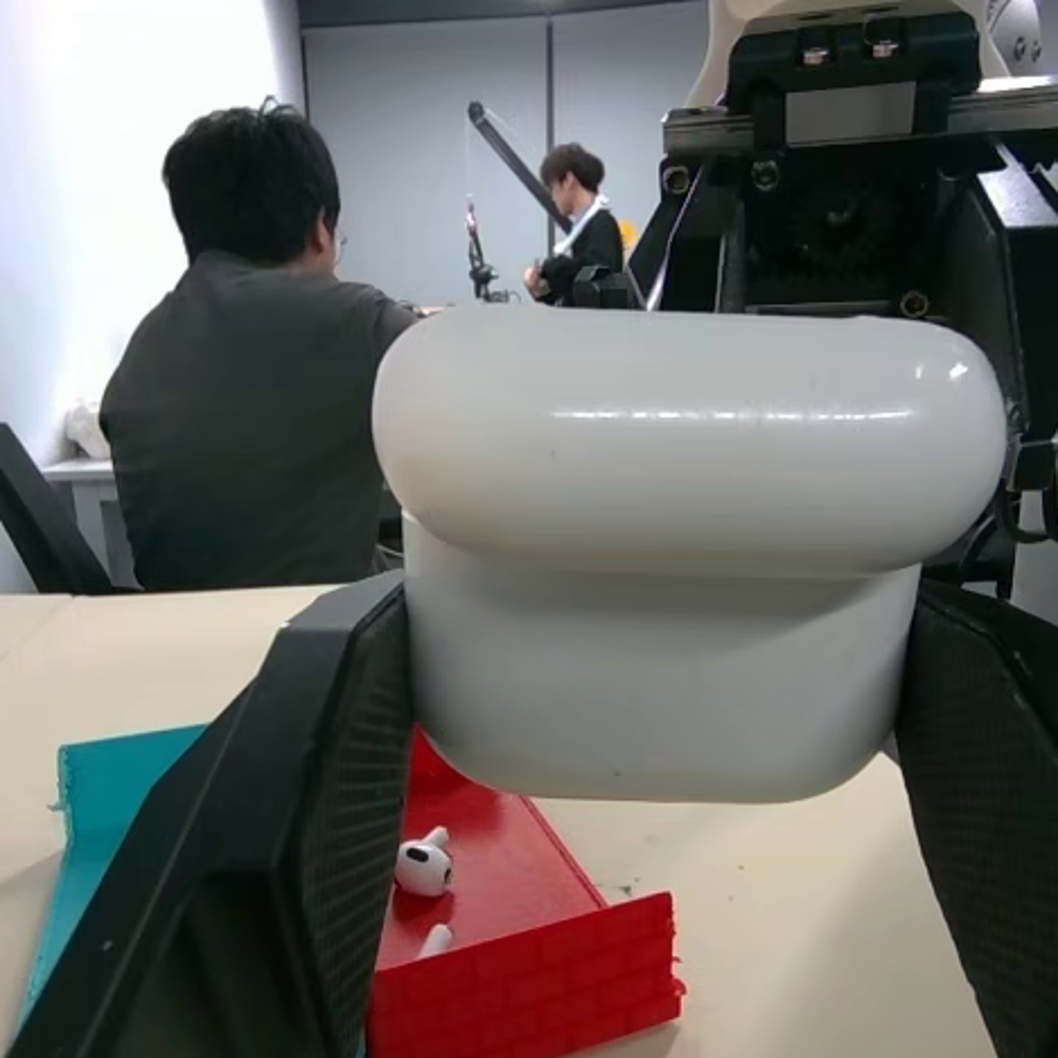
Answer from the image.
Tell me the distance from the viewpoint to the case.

7.7 centimetres

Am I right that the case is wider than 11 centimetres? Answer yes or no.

no

